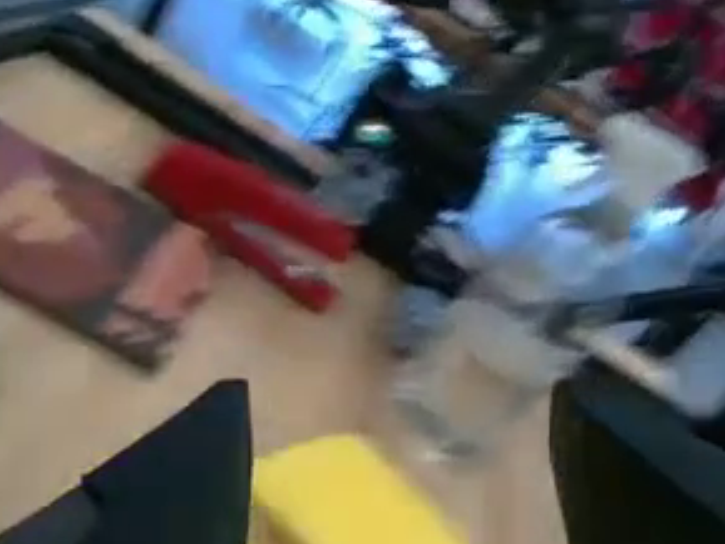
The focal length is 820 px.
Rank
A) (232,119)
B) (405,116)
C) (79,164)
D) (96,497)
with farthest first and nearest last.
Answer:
(232,119) → (405,116) → (79,164) → (96,497)

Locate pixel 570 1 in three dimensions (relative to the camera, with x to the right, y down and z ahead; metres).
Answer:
(0.121, -0.158, 0.481)

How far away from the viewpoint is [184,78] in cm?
93.2

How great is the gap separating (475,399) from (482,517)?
81mm

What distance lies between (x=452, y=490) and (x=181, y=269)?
24.8 cm

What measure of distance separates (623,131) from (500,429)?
0.751 ft

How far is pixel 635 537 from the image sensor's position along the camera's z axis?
8.3cm

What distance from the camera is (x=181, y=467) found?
0.077m

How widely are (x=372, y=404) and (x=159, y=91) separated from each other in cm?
41.7

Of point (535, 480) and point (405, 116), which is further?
point (405, 116)

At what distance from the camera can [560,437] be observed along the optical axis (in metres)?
0.102

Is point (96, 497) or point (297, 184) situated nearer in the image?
point (96, 497)

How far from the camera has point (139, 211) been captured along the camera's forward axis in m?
0.611

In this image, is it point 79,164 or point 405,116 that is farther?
point 405,116

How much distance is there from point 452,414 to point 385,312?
16.6 centimetres

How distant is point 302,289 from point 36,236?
21.8 centimetres

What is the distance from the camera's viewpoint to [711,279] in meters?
0.756

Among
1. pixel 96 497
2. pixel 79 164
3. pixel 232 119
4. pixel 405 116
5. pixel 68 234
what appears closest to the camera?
pixel 96 497

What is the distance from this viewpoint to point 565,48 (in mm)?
494

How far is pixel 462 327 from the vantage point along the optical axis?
581 millimetres

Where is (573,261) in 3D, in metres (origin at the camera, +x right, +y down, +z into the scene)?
(0.137, -0.006, 0.536)

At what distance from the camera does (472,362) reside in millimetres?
574

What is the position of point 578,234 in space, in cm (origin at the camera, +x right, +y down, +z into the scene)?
(14.1, -2.4, 53.9)
